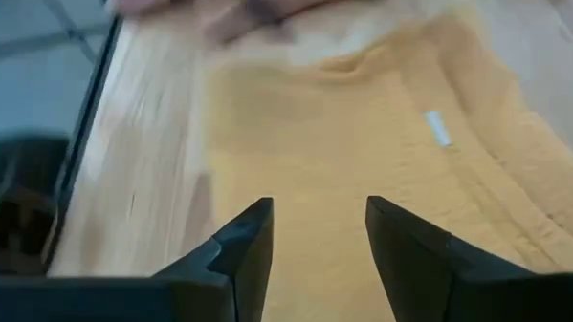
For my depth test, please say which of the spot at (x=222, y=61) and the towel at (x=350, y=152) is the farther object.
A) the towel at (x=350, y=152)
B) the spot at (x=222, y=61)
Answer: B
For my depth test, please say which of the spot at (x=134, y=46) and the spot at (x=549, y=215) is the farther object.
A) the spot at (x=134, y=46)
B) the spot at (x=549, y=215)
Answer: A
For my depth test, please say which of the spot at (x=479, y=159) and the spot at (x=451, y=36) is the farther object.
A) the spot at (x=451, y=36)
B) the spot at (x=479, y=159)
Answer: A
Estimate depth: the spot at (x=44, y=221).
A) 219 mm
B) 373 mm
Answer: A
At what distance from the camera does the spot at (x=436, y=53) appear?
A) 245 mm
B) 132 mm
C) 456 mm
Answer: A
